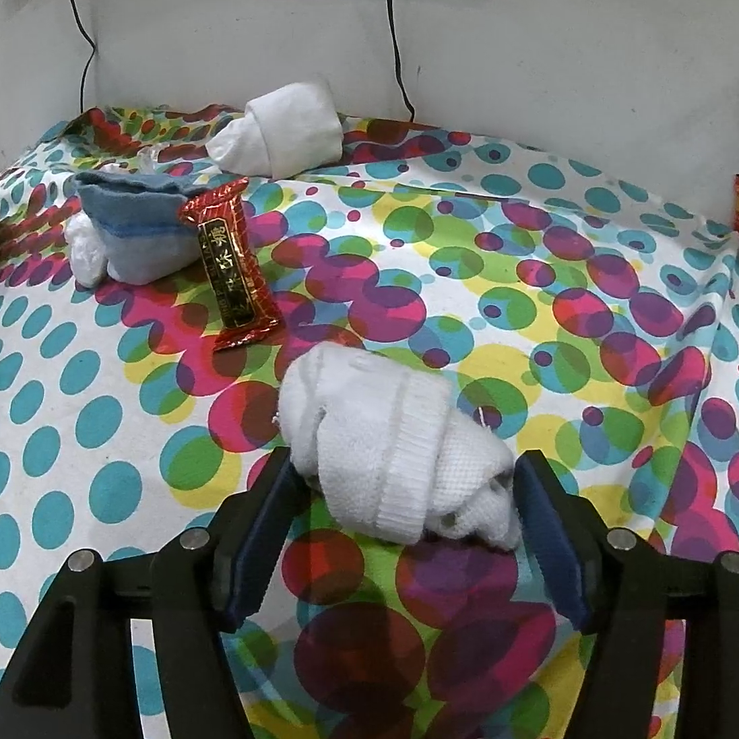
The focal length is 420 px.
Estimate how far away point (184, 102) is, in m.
0.302
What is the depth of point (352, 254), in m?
0.187
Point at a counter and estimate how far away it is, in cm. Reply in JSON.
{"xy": [71, 432], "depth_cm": 12.5}
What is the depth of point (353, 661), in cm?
8.8
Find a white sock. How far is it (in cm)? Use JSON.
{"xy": [390, 438], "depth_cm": 9.4}
